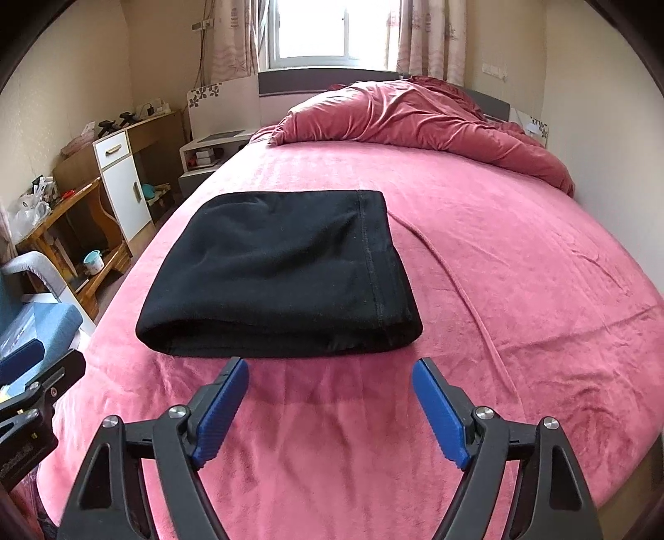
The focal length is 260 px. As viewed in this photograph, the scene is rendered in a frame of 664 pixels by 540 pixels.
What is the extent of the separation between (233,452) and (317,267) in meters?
0.184

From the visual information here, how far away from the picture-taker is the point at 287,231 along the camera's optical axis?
0.887 feet

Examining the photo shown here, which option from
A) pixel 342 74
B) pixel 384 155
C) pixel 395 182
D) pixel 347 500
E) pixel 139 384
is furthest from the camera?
pixel 342 74

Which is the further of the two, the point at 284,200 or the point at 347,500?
the point at 284,200

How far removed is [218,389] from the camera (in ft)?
0.288

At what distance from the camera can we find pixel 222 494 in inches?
5.77

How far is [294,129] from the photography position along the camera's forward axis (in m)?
0.862

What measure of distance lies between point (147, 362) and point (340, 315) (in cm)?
22.7

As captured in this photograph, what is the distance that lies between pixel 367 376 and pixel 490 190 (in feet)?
2.196

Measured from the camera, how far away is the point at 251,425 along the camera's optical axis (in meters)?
0.196

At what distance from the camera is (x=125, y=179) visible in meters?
0.994

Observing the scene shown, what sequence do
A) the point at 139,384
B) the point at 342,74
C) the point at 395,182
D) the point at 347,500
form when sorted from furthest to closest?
the point at 342,74 → the point at 395,182 → the point at 139,384 → the point at 347,500

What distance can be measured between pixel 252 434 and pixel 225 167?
791 mm

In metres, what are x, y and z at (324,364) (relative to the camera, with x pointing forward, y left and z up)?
(0.237, 0.004, -0.070)

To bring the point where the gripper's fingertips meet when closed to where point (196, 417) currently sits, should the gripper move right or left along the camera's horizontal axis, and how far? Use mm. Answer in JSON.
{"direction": "left", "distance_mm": 46}

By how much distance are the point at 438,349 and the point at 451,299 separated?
3.10 inches

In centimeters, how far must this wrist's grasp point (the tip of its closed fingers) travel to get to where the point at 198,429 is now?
7.7

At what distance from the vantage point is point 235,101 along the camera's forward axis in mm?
1285

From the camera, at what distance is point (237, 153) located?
0.868 m

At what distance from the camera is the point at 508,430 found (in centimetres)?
6.0

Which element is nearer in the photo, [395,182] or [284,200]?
[284,200]

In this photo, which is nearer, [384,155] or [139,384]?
[139,384]

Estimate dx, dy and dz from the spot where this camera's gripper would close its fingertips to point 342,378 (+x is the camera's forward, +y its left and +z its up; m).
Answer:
(0.097, -0.011, -0.045)

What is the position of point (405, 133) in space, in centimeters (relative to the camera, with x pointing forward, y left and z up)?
(85.0, -30.4, 61.9)

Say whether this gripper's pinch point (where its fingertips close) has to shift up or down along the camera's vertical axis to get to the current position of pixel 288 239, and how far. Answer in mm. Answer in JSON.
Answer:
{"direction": "up", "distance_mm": 89}

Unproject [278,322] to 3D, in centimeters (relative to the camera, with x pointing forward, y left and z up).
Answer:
(20.2, 4.0, -2.7)

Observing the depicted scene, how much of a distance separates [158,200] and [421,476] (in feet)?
6.341
